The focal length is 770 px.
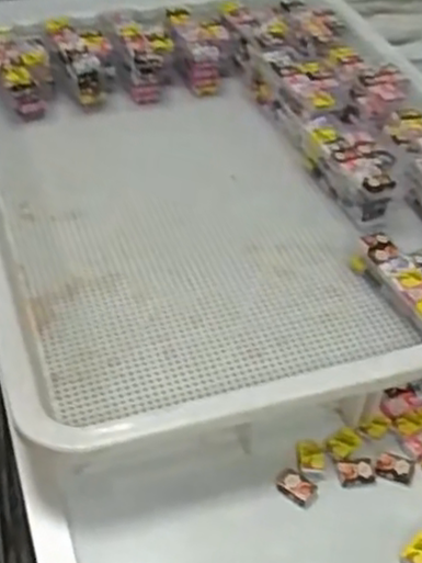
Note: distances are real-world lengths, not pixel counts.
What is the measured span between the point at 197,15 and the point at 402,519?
0.646 m

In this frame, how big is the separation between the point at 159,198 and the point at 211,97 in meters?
0.192

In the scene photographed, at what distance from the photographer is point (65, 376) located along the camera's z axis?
576mm

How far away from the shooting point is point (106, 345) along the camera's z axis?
60.7cm

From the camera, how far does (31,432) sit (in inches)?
19.08

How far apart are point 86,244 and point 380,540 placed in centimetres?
35.0

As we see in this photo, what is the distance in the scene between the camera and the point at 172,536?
19.68 inches

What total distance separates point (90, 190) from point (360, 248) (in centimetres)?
25.8

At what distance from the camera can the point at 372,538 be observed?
1.621 feet

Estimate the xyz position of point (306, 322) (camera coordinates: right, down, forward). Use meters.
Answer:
(0.078, 0.034, 0.631)

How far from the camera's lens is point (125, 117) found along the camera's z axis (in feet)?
2.762

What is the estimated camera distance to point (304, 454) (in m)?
0.539

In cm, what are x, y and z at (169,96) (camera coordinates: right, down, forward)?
(-4.6, -20.0, 87.9)

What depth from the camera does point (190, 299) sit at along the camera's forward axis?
63.7 centimetres

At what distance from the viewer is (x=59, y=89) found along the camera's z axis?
0.850 metres

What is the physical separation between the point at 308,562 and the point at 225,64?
0.604 m

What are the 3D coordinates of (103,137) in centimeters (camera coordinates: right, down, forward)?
(-11.1, -14.6, 82.0)
